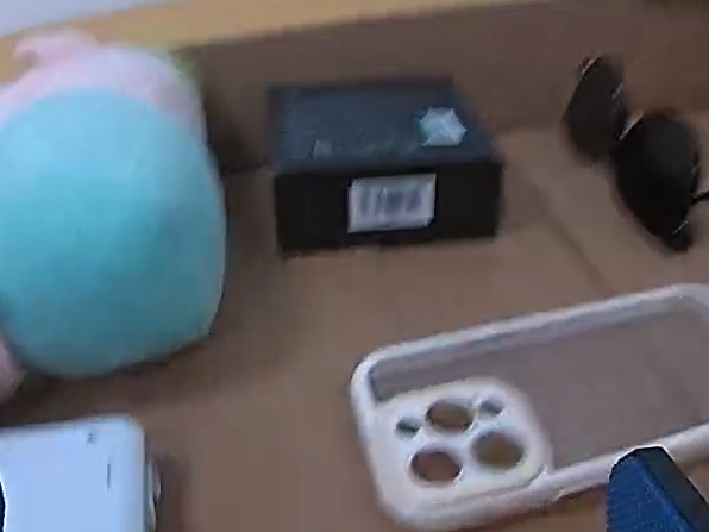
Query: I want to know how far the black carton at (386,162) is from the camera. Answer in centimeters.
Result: approximately 30.0 cm
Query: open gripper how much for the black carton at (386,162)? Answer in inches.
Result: approximately 3.8 in
